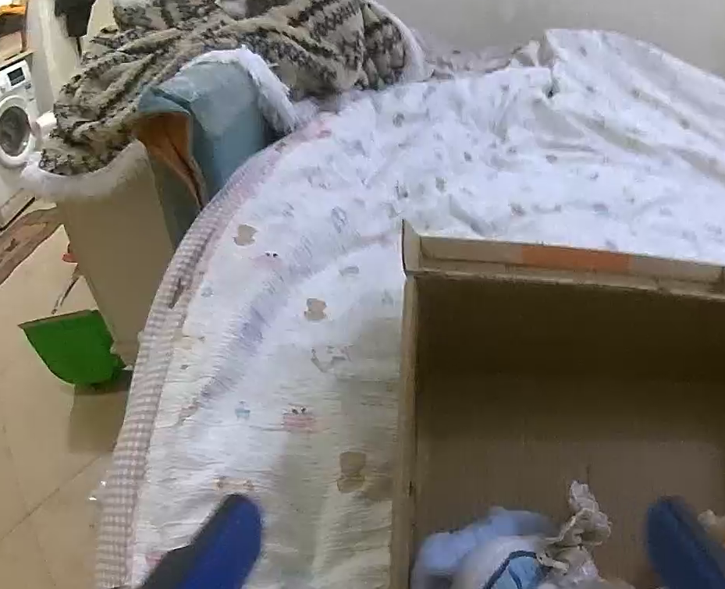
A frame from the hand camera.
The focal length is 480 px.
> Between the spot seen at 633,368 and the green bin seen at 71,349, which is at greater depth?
The green bin.
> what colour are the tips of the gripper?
the gripper tips are dark blue.
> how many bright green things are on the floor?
there's just one bright green thing on the floor.
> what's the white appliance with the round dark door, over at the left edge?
a washing machine
